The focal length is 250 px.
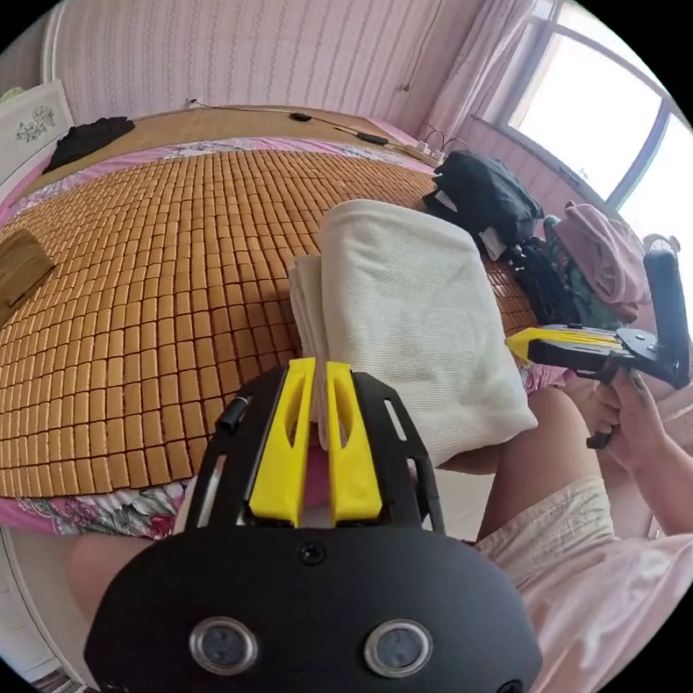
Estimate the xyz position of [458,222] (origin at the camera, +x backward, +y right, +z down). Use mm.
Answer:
(-691, 359, -392)

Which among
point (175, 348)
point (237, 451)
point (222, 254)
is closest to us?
point (237, 451)

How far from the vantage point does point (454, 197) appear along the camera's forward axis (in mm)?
657

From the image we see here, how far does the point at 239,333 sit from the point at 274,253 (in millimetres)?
196

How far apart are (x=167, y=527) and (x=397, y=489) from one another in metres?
0.326

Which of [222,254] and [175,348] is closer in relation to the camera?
[175,348]

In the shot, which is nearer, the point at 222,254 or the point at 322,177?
the point at 222,254

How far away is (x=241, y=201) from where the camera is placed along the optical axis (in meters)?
0.509

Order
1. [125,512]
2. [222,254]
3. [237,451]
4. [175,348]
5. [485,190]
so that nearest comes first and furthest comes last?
1. [237,451]
2. [125,512]
3. [175,348]
4. [222,254]
5. [485,190]

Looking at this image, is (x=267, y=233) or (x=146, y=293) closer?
(x=146, y=293)

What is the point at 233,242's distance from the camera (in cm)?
42.7

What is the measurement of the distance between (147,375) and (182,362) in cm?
5.3

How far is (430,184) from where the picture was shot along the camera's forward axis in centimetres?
92.5

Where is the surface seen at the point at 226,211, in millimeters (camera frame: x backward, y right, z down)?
(-476, -266, -314)

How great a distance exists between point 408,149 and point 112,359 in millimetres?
1649

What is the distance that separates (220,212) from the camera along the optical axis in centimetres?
46.5

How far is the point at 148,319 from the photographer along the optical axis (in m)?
0.295

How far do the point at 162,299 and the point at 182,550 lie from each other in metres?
0.398

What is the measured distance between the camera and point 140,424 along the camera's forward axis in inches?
8.97

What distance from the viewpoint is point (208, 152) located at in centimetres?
63.5

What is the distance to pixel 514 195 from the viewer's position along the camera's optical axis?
23.54 inches

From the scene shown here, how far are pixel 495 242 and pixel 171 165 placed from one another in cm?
105.8

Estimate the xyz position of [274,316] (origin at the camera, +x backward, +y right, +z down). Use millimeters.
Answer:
(-365, -110, -47)
